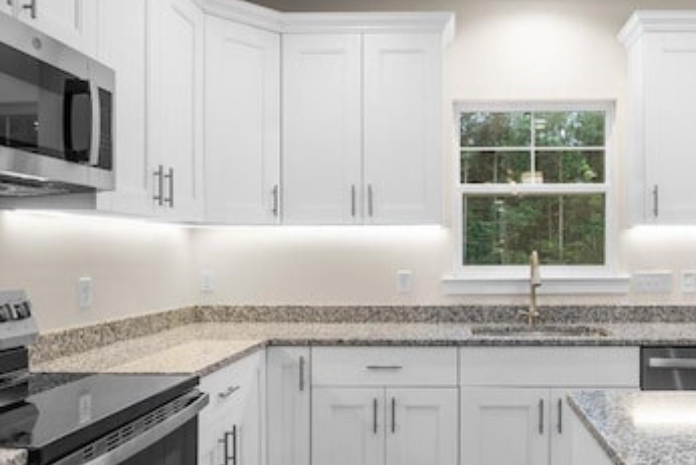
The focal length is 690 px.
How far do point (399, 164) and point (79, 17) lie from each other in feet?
5.34

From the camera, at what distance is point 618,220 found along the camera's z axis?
3650mm

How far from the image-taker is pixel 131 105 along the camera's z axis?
2.69 meters

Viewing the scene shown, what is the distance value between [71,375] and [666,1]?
340cm

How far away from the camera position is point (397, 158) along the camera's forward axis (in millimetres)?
3500

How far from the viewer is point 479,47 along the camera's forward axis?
3768 millimetres

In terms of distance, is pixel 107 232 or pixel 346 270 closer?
pixel 107 232

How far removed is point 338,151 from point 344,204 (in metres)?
0.27

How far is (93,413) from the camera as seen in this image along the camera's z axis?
5.65 feet

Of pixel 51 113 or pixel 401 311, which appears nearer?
pixel 51 113

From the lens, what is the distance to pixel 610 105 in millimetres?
3692

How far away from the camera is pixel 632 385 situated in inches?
117

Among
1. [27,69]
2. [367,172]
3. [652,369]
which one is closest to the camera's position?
[27,69]

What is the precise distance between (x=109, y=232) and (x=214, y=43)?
3.36 ft

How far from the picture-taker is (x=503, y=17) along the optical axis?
148 inches

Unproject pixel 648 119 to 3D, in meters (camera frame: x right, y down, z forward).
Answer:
(1.51, -0.57, 3.32)

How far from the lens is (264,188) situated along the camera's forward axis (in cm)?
356

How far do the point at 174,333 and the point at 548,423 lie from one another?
181cm

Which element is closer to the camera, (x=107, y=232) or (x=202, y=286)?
(x=107, y=232)

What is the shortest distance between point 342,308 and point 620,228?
1.59 m

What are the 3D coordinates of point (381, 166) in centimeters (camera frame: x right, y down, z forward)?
(18, -33, 352)

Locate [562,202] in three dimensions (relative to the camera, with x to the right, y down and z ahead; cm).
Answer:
(121, -17, 376)

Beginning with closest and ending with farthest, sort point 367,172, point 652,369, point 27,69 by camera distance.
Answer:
point 27,69
point 652,369
point 367,172
